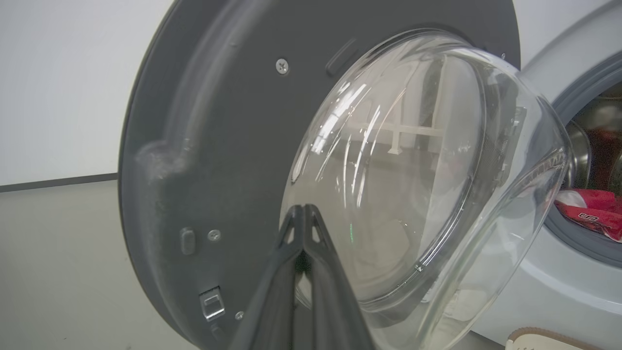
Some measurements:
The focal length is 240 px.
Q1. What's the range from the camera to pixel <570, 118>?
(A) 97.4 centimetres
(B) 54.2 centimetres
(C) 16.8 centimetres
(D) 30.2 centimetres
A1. (D) 30.2 centimetres

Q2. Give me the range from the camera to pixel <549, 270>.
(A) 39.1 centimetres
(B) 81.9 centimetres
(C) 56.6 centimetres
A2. (A) 39.1 centimetres

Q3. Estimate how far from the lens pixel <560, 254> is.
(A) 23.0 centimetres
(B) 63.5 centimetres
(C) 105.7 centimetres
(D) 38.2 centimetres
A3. (D) 38.2 centimetres

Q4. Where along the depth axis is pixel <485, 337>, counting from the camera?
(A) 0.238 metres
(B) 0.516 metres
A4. (B) 0.516 metres

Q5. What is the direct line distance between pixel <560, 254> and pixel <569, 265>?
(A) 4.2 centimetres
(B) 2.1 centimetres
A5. (B) 2.1 centimetres

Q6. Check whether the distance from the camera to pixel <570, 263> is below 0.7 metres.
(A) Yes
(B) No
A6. (A) Yes

